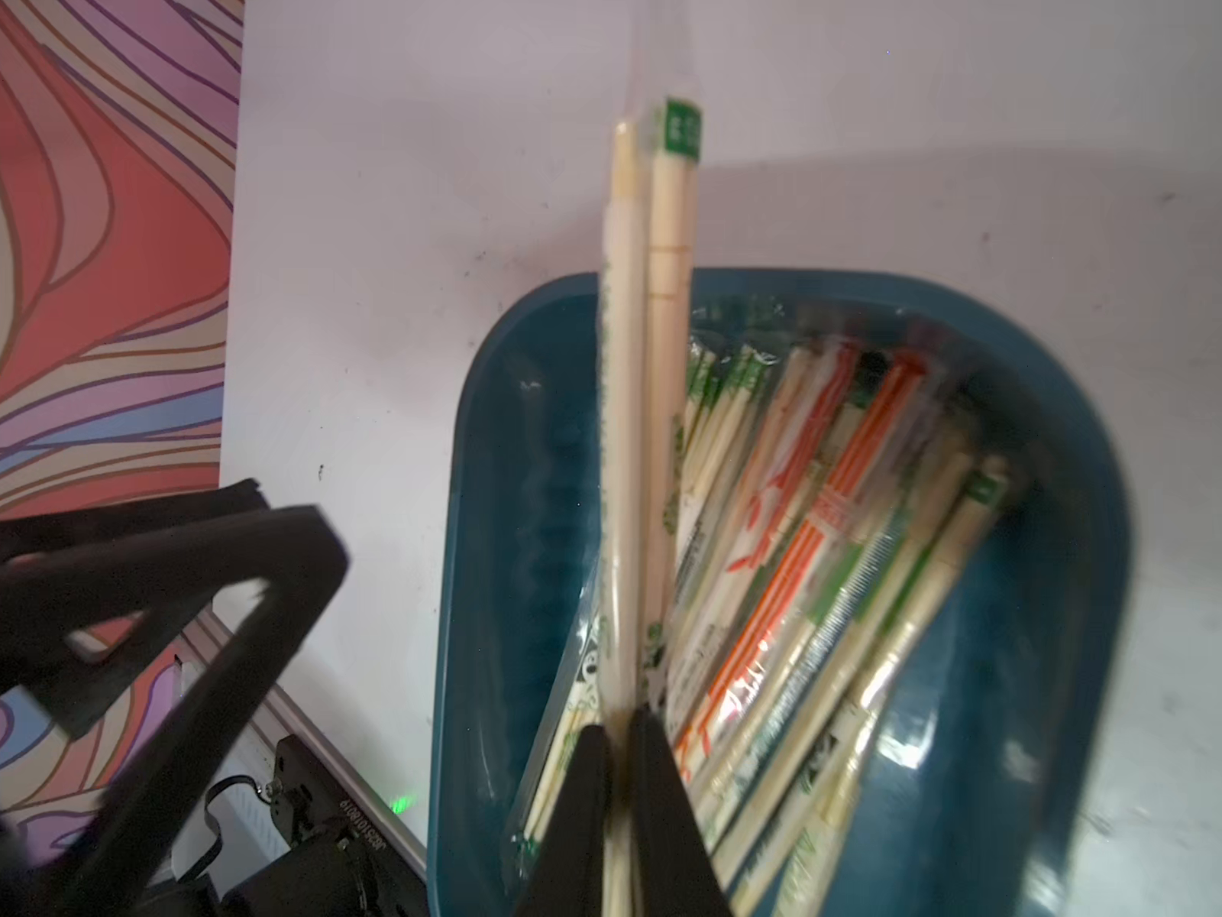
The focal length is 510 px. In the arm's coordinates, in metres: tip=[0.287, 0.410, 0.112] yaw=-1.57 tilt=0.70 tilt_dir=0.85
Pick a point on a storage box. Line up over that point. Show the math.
Storage box: at (504, 493)
Spot straight below the gripper: (770, 622)
Offset right in the image ~ -0.100 m
Offset up in the image ~ 0.035 m
Image right, in the arm's axes = (cos(yaw), sin(yaw)) = (cos(-1.57), sin(-1.57)) = (0.001, -1.000)
Image up, in the arm's axes = (-sin(yaw), cos(yaw)) = (1.000, 0.001)
Move = offset right * image right + offset up * image up = -0.100 * (0.001, -1.000) + 0.035 * (1.000, 0.001) = (0.035, 0.100) m
Target = tip + move = (0.287, 0.410) + (0.035, 0.100) = (0.322, 0.510) m
Length of the move = sqrt(0.035**2 + 0.100**2) = 0.106 m
Lined up already (within 0.02 m)? 0.106 >= 0.02, so no
